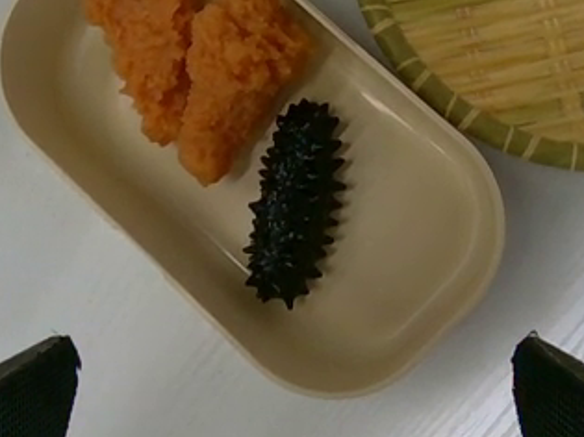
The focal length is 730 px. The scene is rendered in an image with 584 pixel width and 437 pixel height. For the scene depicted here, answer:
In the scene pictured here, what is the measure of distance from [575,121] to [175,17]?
5.50 inches

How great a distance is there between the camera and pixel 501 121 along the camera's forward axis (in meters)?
0.24

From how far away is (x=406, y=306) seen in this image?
10.59 inches

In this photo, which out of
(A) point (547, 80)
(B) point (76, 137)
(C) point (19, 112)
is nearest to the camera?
(A) point (547, 80)

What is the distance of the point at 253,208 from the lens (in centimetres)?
25.9

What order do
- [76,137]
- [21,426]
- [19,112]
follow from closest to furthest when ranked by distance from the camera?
1. [21,426]
2. [19,112]
3. [76,137]

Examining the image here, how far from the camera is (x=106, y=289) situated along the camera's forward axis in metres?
0.30

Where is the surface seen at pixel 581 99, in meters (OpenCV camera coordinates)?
(0.096, -0.039, 0.240)

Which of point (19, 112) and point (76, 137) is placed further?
point (76, 137)

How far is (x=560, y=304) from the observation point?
258mm

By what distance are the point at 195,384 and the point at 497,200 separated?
146 millimetres

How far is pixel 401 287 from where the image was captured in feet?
0.89

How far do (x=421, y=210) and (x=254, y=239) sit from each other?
0.06 metres

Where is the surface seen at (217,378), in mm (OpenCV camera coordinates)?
(-30, 65, 293)

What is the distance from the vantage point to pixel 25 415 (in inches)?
4.80

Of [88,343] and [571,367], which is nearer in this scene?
[571,367]

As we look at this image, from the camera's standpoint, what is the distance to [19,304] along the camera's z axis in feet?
1.03

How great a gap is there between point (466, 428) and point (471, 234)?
7.4 centimetres

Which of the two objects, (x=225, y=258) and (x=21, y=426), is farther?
(x=225, y=258)

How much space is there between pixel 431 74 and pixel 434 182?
0.135 ft

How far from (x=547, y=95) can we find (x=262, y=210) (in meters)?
0.10

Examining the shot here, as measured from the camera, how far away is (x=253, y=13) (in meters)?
0.25

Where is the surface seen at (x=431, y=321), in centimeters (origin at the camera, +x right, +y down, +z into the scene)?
(5.0, 3.7, 25.9)
